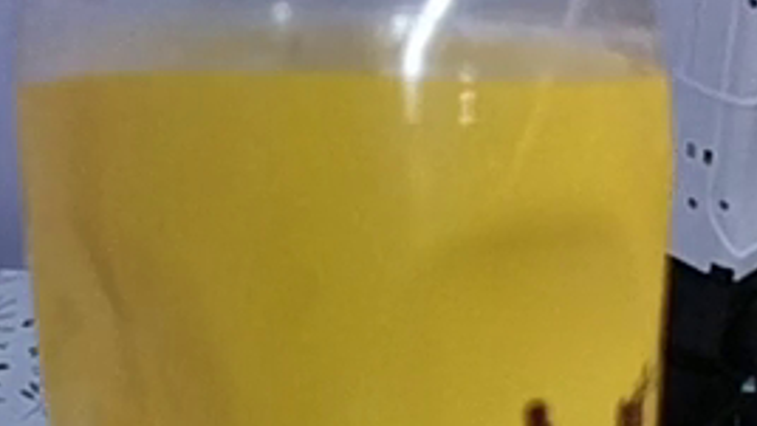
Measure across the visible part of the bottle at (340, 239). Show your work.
True size: about 3.7 cm
Edges: (29, 239), (665, 239)
Size in pixels = 665 - 29 = 636 px
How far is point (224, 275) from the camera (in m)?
0.045
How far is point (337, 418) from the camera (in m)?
0.045
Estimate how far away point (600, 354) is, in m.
0.050
